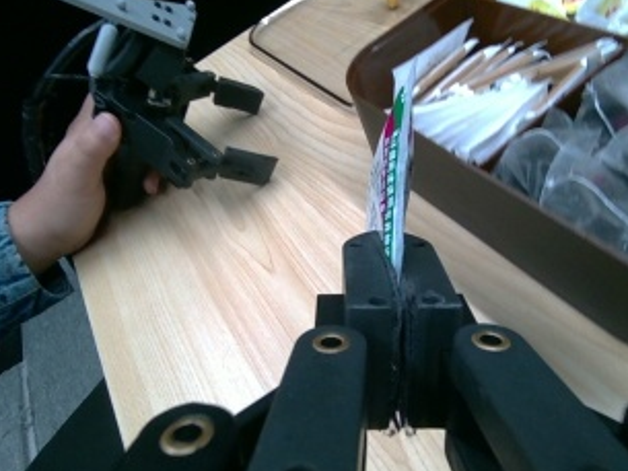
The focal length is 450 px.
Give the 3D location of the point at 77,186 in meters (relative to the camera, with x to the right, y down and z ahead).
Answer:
(-0.165, -0.035, 0.326)

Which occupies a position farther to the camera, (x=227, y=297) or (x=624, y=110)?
(x=227, y=297)

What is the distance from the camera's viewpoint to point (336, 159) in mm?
337

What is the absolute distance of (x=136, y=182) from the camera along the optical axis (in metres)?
0.37

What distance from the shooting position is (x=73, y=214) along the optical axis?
0.34 meters

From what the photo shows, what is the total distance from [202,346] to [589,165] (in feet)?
0.77

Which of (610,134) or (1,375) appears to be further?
(1,375)

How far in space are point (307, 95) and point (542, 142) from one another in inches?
9.44

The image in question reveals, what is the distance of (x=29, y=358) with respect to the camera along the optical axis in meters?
1.33

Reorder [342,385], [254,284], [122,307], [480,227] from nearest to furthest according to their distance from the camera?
[342,385] < [480,227] < [254,284] < [122,307]

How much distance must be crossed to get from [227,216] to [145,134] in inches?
3.15

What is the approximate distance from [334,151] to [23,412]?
128.7cm

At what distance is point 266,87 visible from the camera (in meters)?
0.43

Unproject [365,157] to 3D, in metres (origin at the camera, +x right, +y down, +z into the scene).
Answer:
(0.038, -0.057, 0.327)

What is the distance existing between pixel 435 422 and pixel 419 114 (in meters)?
0.20

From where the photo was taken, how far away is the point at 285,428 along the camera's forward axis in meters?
0.05

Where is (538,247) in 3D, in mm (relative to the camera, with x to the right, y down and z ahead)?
(104, 6, 199)

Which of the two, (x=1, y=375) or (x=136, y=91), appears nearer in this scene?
(x=136, y=91)

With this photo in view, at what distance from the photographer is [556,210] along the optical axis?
0.19 meters

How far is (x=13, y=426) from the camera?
1209mm

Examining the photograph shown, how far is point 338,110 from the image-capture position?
37.2 cm

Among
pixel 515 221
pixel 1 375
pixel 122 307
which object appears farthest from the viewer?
pixel 1 375

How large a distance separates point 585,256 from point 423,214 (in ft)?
0.38
